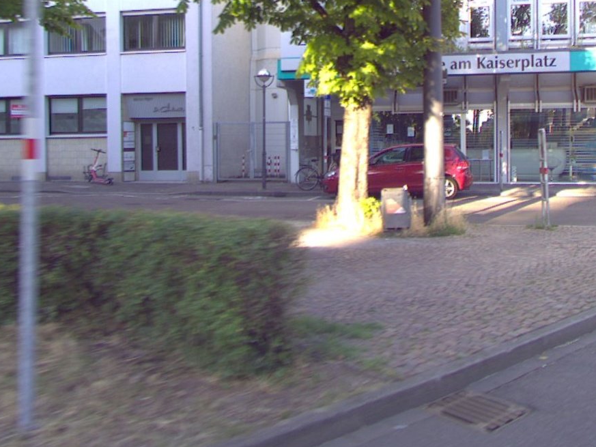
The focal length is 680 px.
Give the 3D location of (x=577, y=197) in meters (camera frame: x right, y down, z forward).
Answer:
(6.96, -0.63, 16.77)

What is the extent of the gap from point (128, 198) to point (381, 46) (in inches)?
439

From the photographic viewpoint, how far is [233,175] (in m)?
26.3

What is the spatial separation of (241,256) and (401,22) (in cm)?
485

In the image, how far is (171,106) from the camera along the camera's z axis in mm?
24827

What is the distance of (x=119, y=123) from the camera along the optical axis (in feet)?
81.9

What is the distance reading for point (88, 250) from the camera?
5.13 metres

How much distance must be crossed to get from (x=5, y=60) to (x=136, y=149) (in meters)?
6.08

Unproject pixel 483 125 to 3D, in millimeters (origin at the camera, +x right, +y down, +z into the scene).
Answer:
(7437, -3767, 26647)

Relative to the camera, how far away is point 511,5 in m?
25.0

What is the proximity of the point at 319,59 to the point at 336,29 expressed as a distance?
0.73 metres

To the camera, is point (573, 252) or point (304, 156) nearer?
point (573, 252)

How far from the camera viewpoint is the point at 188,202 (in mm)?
17693

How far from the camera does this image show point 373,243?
9841 millimetres

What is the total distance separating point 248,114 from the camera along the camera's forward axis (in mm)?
28178

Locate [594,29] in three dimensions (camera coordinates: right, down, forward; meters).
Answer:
(11.43, -7.16, 25.26)

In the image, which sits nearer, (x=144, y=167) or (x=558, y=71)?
(x=558, y=71)

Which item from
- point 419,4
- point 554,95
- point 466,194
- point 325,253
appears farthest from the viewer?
point 554,95

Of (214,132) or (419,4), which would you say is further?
(214,132)

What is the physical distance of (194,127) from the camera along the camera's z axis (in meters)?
24.3

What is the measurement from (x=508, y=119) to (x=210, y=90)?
10.3 m

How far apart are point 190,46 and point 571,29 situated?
1307 centimetres

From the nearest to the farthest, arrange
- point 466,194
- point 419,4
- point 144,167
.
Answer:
point 419,4, point 466,194, point 144,167
